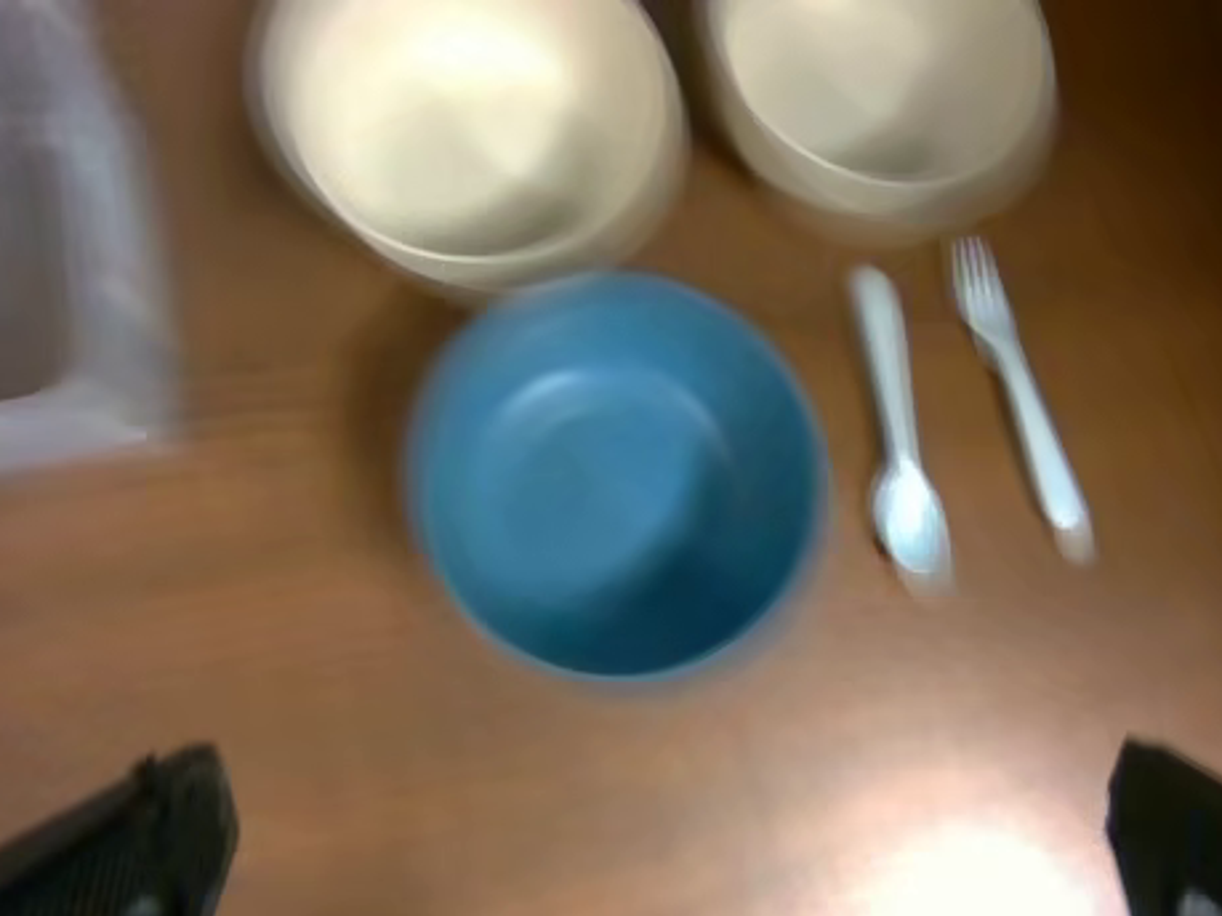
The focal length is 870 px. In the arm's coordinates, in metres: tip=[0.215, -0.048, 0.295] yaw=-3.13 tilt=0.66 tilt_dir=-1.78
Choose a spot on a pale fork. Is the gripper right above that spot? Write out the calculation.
Pale fork: pixel (981, 294)
Going straight down, the gripper lands at: (539, 695)
Offset right in the image: about 0.231 m
Offset up in the image: about 0.210 m
Image right, in the arm's axes = (cos(yaw), sin(yaw)) = (cos(-3.13), sin(-3.13)) = (-1.000, -0.012)
Image up, in the arm's axes = (-sin(yaw), cos(yaw)) = (0.012, -1.000)
Move = offset right * image right + offset up * image up = 0.231 * (-1.000, -0.012) + 0.210 * (0.012, -1.000) = (-0.228, -0.213) m
Target = tip + move = (0.215, -0.048) + (-0.228, -0.213) = (-0.013, -0.261) m
Distance to move = sqrt((-0.228)^2 + (-0.213)^2) = 0.312 m
Lined up (within 0.02 m)? 0.312 >= 0.02, so no
